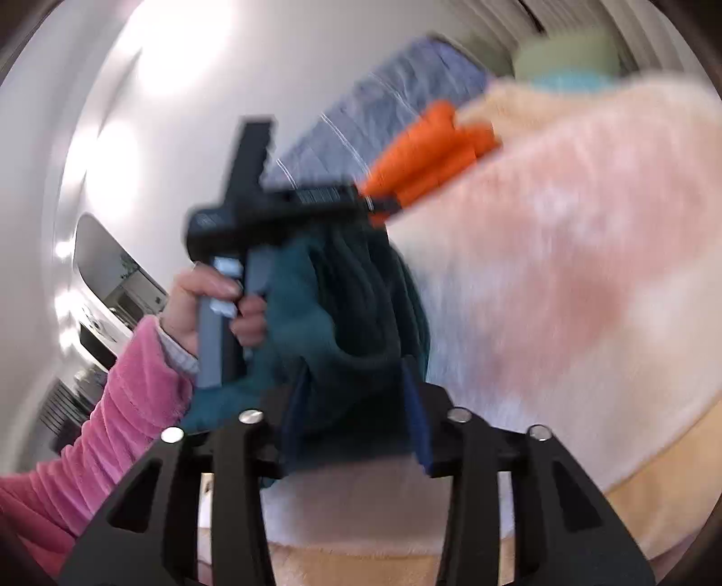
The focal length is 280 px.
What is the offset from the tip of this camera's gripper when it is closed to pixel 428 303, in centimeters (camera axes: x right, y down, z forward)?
(6.4, -2.6, 12.0)

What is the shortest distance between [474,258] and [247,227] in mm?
182

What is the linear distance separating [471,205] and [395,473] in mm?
264

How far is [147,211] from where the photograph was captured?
1537 mm

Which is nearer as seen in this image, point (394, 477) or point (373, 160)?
point (394, 477)

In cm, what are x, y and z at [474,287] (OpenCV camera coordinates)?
(9.2, -0.3, 20.6)

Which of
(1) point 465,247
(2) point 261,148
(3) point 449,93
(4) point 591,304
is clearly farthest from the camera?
(3) point 449,93

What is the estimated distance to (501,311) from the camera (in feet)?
0.564

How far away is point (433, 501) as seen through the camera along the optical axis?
12.1 centimetres

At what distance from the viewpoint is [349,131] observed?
1057 millimetres

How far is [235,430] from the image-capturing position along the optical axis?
68mm

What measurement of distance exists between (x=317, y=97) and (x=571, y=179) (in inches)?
53.81

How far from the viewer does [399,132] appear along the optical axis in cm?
97.0

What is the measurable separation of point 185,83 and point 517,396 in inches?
75.94

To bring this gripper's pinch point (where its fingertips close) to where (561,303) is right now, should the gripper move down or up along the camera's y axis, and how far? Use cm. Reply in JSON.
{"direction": "up", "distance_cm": 2.9}

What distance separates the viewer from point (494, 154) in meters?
0.318

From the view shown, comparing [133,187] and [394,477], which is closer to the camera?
[394,477]

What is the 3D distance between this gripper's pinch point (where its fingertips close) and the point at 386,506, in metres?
0.103

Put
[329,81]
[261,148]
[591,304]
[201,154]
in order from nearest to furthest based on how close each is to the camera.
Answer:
[591,304], [261,148], [329,81], [201,154]

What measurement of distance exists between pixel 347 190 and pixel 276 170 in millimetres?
1233

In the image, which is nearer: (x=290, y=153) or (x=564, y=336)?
(x=564, y=336)

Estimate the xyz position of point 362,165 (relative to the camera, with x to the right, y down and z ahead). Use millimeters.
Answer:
(23, -520, 1057)

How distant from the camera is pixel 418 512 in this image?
0.121 metres

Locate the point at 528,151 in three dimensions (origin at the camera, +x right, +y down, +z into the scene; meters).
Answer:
(0.191, -0.157, 0.237)

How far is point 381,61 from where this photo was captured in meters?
1.003

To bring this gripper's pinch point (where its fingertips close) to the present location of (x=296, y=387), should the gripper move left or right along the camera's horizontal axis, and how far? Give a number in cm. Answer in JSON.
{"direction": "left", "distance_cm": 2.3}

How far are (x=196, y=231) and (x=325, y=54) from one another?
1.428 meters
